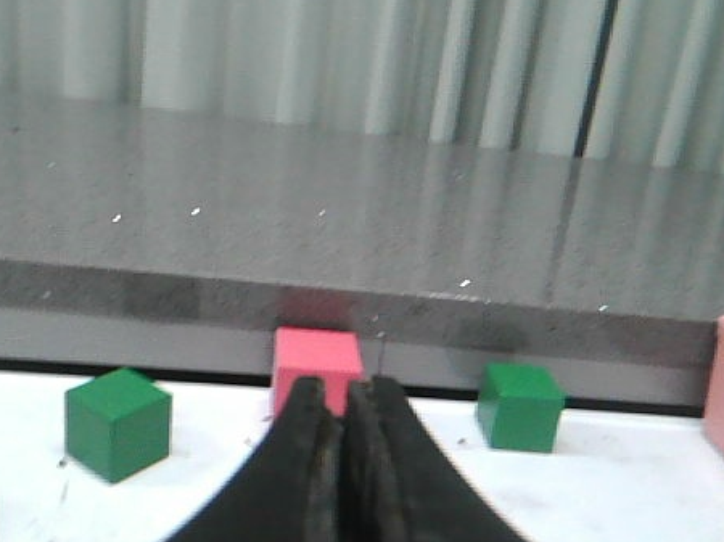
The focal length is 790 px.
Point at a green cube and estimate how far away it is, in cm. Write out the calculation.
Position in the image: (118, 414)
Edge pixels: (119, 370), (119, 481)
Apparent size = 481 - 370 = 111 px
Actual size ≈ 7.1 cm
Distance = focal length * actual size / apparent size = 790 * 7.1 / 111 = 50.5 cm
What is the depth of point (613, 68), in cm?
121.8
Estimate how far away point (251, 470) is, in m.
0.090
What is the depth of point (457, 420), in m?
0.618
